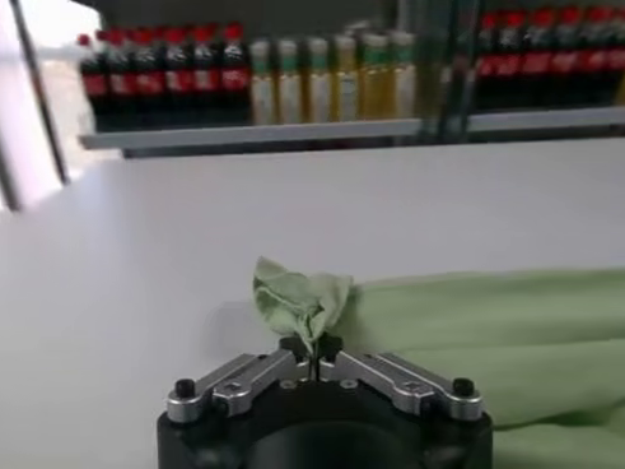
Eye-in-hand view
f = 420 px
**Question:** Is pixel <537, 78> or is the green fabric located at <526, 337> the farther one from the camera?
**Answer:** pixel <537, 78>

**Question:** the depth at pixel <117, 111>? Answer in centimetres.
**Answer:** 107.2 cm

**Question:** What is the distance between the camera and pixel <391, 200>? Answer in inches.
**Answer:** 17.4 in

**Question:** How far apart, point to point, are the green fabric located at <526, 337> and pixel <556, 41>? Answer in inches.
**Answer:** 43.5 in

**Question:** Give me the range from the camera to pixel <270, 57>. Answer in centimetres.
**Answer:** 106.5 cm

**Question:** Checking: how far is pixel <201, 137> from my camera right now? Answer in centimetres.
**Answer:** 107.6 cm

